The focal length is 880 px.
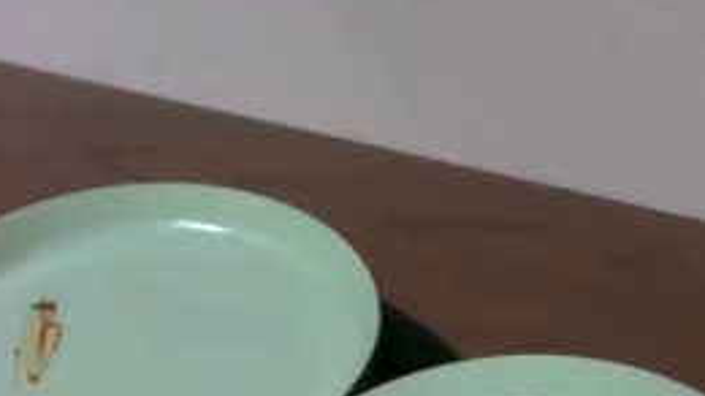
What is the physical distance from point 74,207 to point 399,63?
25.6 cm

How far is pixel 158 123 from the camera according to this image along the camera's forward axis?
608 millimetres

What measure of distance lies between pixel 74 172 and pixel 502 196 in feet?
0.807

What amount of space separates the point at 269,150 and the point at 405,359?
0.248 meters

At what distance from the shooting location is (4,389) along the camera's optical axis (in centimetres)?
35.2

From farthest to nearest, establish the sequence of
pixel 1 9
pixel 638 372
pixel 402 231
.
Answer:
pixel 1 9
pixel 402 231
pixel 638 372

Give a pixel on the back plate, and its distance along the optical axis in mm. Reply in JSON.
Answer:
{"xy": [131, 337], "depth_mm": 384}

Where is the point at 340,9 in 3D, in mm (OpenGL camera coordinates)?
(-4, 122, -611)

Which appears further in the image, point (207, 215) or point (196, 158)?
point (196, 158)

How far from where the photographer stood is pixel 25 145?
1.843ft

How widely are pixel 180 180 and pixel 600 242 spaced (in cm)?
24.7

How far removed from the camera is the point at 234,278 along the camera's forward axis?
0.418 meters

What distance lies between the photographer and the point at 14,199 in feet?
1.655

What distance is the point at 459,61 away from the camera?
0.595 metres

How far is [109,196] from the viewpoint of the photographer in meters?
0.438

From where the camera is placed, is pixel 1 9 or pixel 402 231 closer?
pixel 402 231

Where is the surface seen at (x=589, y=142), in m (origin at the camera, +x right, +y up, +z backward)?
(0.160, 0.038, -0.584)

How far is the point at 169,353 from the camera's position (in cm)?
37.4
